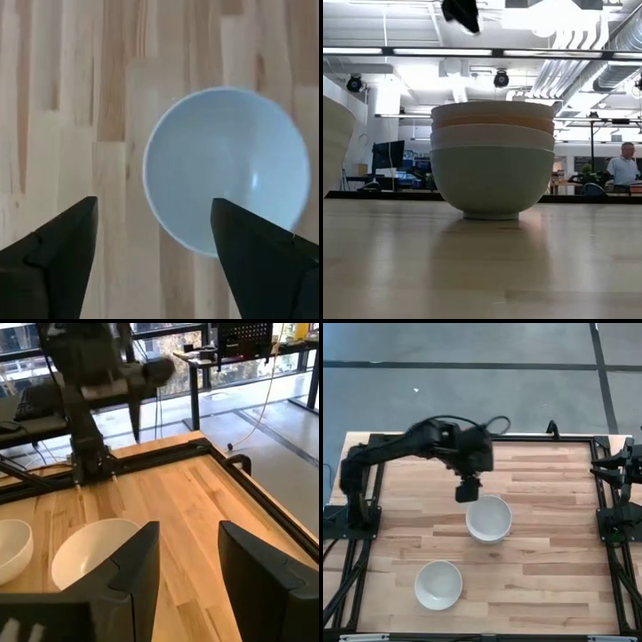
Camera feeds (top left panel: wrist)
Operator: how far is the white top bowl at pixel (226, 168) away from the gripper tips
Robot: 9.0 inches
